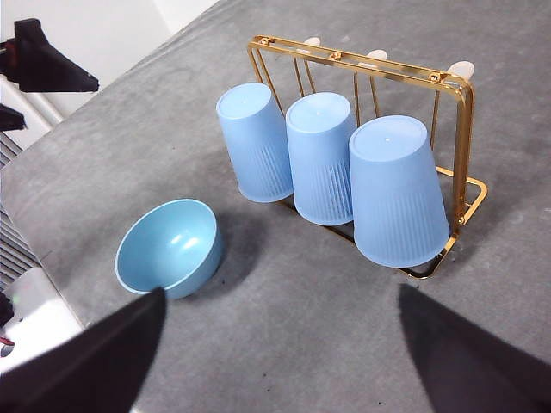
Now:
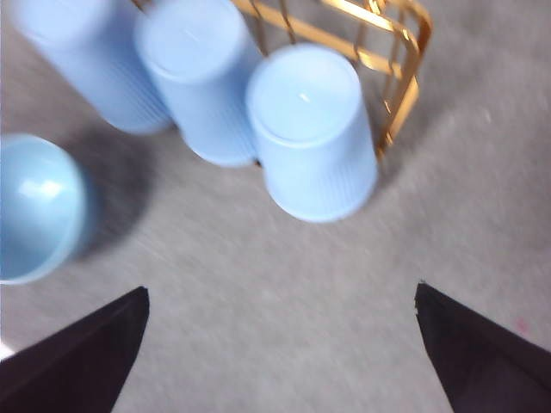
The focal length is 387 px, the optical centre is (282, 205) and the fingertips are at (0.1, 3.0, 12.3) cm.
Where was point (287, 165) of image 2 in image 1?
[373, 184]
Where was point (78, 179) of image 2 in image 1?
[214, 232]
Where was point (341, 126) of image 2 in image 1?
[413, 151]
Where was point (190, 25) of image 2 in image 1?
[317, 108]
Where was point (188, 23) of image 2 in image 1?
[316, 106]
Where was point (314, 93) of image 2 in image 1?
[395, 135]
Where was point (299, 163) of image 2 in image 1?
[382, 182]
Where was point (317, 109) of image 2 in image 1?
[396, 144]
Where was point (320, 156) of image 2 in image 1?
[397, 174]
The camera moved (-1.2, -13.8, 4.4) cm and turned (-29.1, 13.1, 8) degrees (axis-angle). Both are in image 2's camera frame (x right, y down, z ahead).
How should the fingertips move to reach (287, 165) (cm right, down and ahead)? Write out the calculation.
Match in image 1: (373, 184)
Lens distortion: small
Corrected for the turn = (373, 184) rotated by (29.1, -13.1, -8) degrees = (269, -44)
Parallax in y = -44 - 165 = -209 px
Pixels from centre = -44 - 205 = -249 px
Depth = (focal length × move down - pixels from centre × move ahead) / parallax = (387 × (-13.8) - (-249) × 4.4) / (-209) = (-5340.6 - (-1095.6)) / (-209) = -4245 / (-209) = 20.3 cm
Right of the camera = (x - centre x) × depth / focal length = (287 - 282) × 20.3 / 387 = 0.3 cm
Down from the camera = (y - centre y) × depth / focal length = (165 - 205) × 20.3 / 387 = -2.1 cm
From the fingertips = (right, down, depth) - fingertips = (0.3, -2.1, 20.3) - (0.1, 3.0, 12.3) = (0.2, -5.1, 8.0) cm
Between the fingers? no
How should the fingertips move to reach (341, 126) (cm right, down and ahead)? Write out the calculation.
Match in image 1: (413, 151)
Lens distortion: small
Corrected for the turn = (413, 151) rotated by (29.1, -13.1, -8) degrees = (312, -94)
Parallax in y = -94 - 126 = -220 px
Pixels from centre = -94 - 205 = -299 px
Depth = (focal length × move down - pixels from centre × move ahead) / parallax = (387 × (-13.8) - (-299) × 4.4) / (-220) = (-5340.6 - (-1315.6)) / (-220) = -4025 / (-220) = 18.3 cm
Right of the camera = (x - centre x) × depth / focal length = (341 - 282) × 18.3 / 387 = 2.8 cm
Down from the camera = (y - centre y) × depth / focal length = (126 - 205) × 18.3 / 387 = -3.7 cm
From the fingertips = (right, down, depth) - fingertips = (2.8, -3.7, 18.3) - (0.1, 3.0, 12.3) = (2.7, -6.7, 6.0) cm
Between the fingers? no
